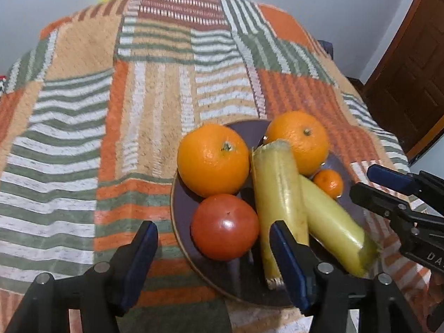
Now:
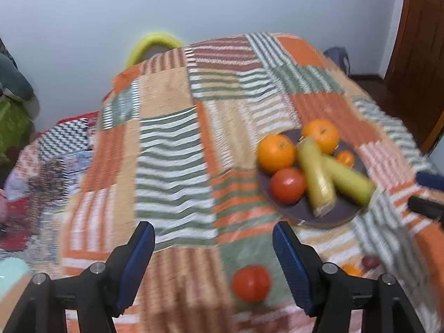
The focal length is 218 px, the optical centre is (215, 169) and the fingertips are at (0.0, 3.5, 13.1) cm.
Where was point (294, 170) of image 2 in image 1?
[243, 199]
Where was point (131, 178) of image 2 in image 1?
out of view
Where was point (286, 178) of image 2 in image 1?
[225, 215]
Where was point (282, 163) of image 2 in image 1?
[222, 181]
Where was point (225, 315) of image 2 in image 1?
out of view
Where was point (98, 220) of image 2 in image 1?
out of view
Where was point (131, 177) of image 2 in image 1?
out of view
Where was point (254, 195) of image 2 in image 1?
[162, 231]
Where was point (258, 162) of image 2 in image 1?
[178, 171]
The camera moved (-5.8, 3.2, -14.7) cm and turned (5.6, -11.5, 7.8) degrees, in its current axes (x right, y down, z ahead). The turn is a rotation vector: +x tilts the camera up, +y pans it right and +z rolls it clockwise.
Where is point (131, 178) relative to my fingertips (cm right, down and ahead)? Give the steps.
Match in image 1: out of view, so can't triangulate
Estimated depth ≈ 32.4 cm
Right of the camera ≈ -13.1 cm
Down from the camera ≈ 1.5 cm
Offset = (right, down, depth) - fingertips = (-13.1, 1.5, 32.4) - (0.0, 3.5, 13.1) = (-13.1, -2.0, 19.3) cm
Between the fingers? no
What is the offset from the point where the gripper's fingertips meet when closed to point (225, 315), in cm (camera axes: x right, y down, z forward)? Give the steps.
Match in image 1: out of view, so can't triangulate
Estimated depth ≈ 20.3 cm
Right of the camera ≈ 1.1 cm
Down from the camera ≈ 16.3 cm
Offset = (right, down, depth) - fingertips = (1.1, 16.3, 20.3) - (0.0, 3.5, 13.1) = (1.1, 12.8, 7.2) cm
Between the fingers? no
